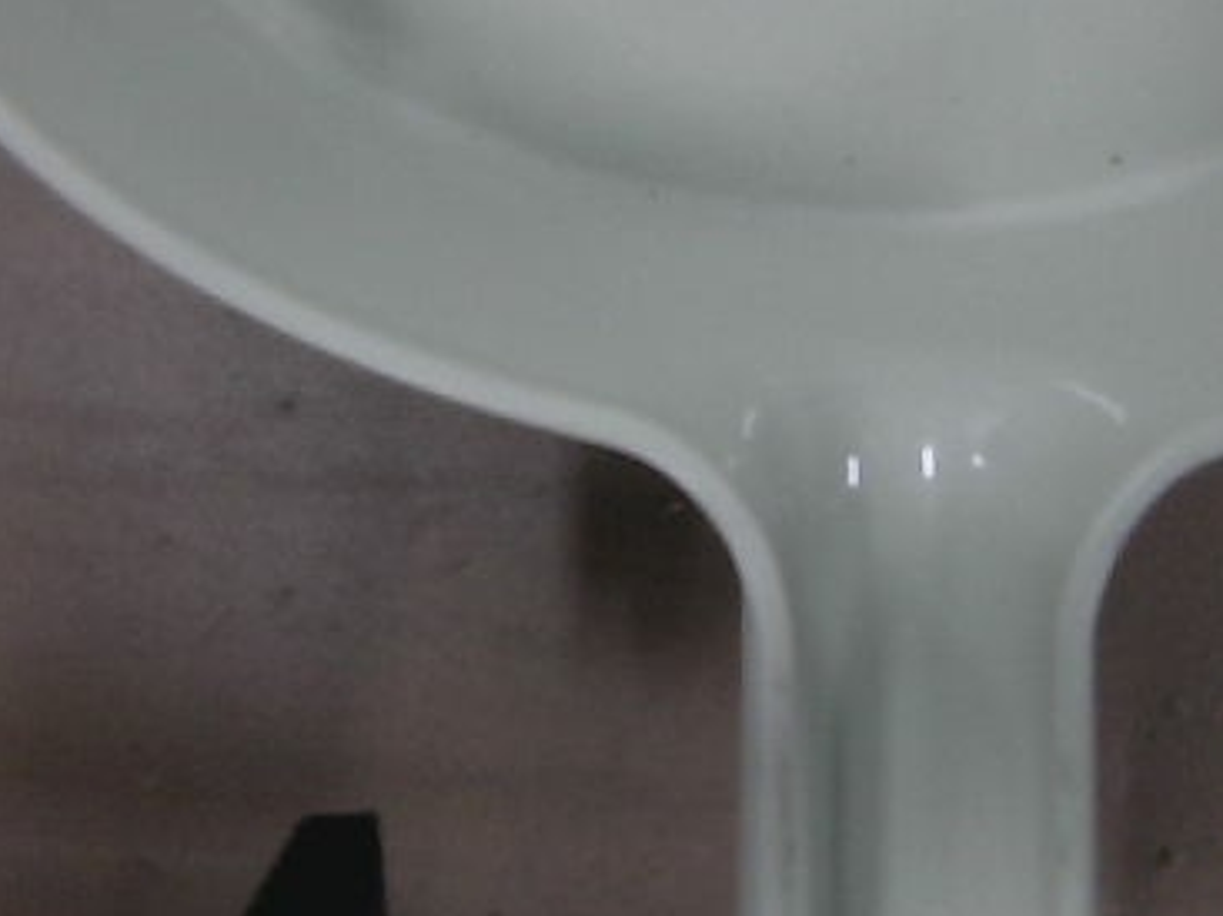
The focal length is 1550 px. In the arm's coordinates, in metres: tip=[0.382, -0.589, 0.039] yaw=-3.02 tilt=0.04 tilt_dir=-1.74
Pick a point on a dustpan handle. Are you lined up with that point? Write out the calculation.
Dustpan handle: at (927, 820)
Where the gripper would land: (849, 844)
Error right in the picture ~ 0.005 m
Error up in the picture ~ 0.014 m
Picture right, in the arm's axes = (cos(yaw), sin(yaw)) = (cos(-3.02), sin(-3.02)) = (-0.993, -0.121)
Picture up, in the arm's axes = (-sin(yaw), cos(yaw)) = (0.121, -0.993)
Move = error right * picture right + error up * picture up = 0.005 * (-0.993, -0.121) + 0.014 * (0.121, -0.993) = (-0.003, -0.015) m
Goal = tip + move = (0.382, -0.589) + (-0.003, -0.015) = (0.379, -0.604) m
Length of the move = sqrt((-0.003)**2 + (-0.015)**2) = 0.015 m
Lined up (within 0.02 m)? 0.015 < 0.02, so yes
